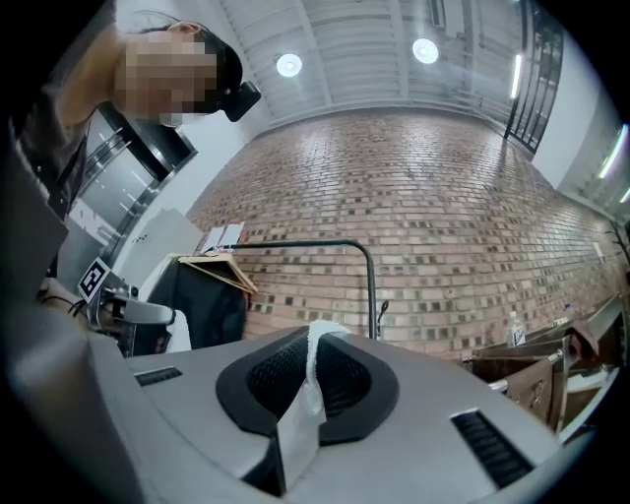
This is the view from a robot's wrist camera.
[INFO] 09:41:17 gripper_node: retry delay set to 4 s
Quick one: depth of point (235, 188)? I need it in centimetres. 167
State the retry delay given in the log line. 4 s
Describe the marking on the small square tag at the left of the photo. It has a blocky black-and-white pattern, like a fiducial marker.
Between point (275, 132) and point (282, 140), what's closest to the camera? point (282, 140)
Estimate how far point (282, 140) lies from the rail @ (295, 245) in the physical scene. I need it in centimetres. 258
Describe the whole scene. A fisheye view shows an indoor space with a large brick wall and a pale ceiling with bright lights. A person with dark hair leans in at the upper left, and a grey surface with a black oval recess fills the foreground. A dark green bent pipe stands in the middle, with brown and black items around it.
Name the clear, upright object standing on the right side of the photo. It is a clear plastic bottle.
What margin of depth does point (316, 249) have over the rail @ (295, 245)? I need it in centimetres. 19
